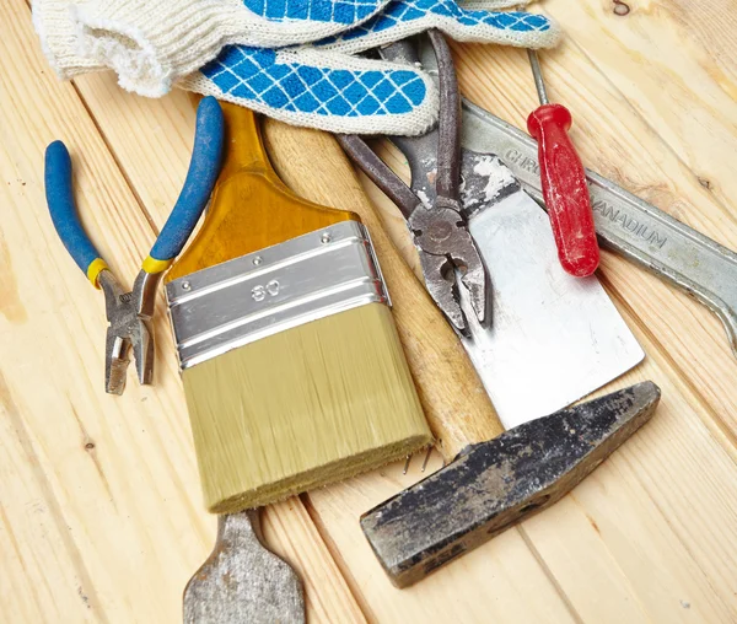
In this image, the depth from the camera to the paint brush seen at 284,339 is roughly 0.460 meters.
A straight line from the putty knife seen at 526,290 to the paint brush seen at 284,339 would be 0.099 meters long.
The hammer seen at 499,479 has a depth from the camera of 0.439 meters.
